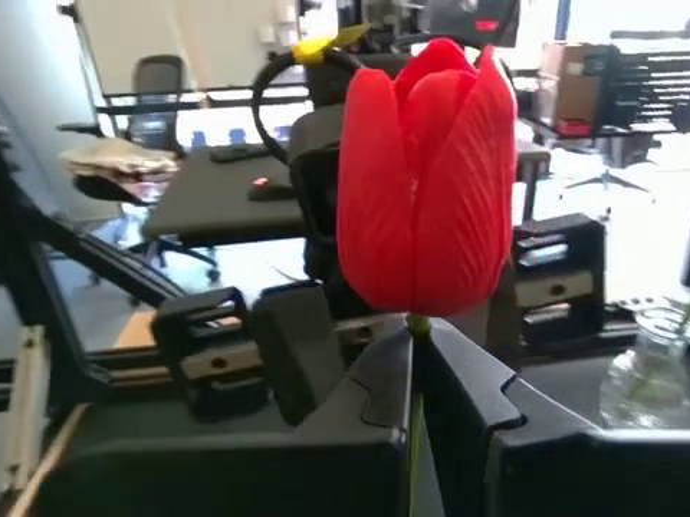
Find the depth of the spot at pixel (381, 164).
The spot at pixel (381, 164) sits about 9.0 centimetres away.
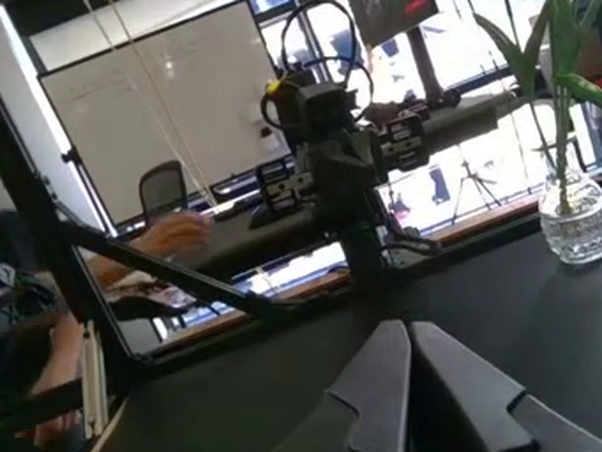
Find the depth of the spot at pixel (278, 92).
The spot at pixel (278, 92) sits about 64.9 centimetres away.
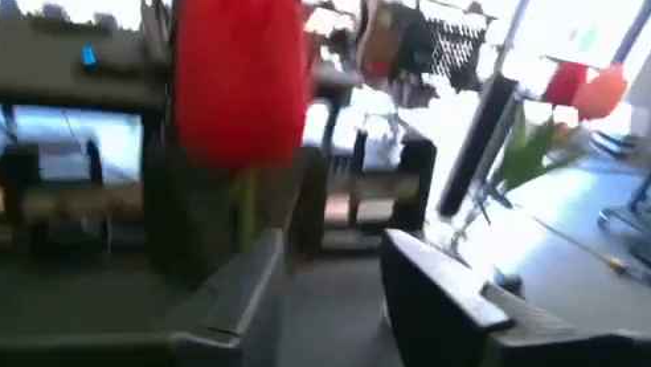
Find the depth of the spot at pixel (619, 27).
The spot at pixel (619, 27) sits about 445.5 centimetres away.
